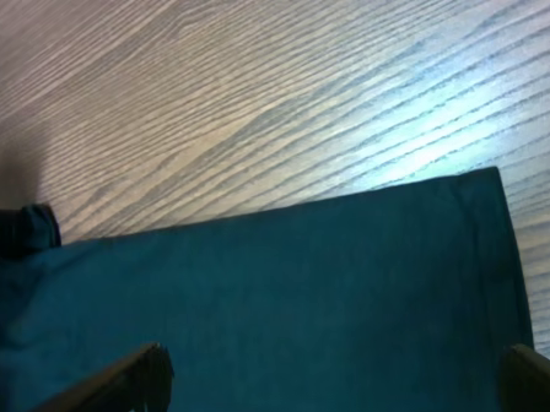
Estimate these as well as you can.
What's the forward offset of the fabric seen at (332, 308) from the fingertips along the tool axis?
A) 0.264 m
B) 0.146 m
B)
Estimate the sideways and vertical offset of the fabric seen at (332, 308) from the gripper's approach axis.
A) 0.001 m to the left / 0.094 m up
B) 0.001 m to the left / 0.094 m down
B)
